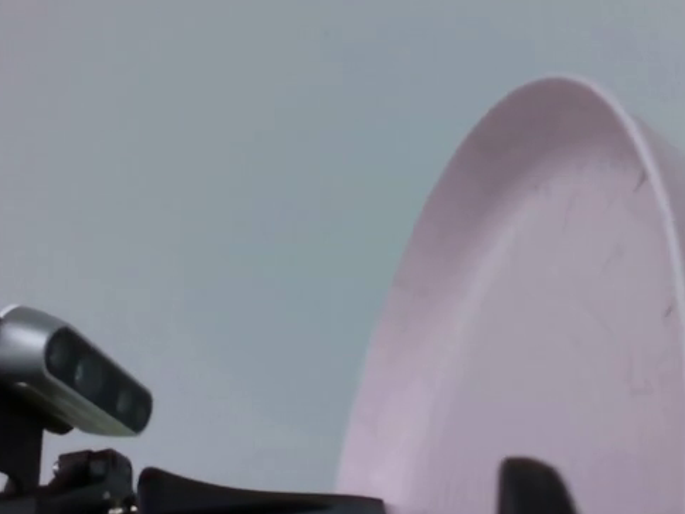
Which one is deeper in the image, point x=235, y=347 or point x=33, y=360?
point x=235, y=347
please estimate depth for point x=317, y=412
63.5cm
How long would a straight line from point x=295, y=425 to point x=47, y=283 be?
24.0cm
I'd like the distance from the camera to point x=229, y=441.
67.5cm
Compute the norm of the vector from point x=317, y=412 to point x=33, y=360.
37.0cm
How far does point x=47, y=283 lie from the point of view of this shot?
70.8cm
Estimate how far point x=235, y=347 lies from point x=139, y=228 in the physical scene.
11.7cm
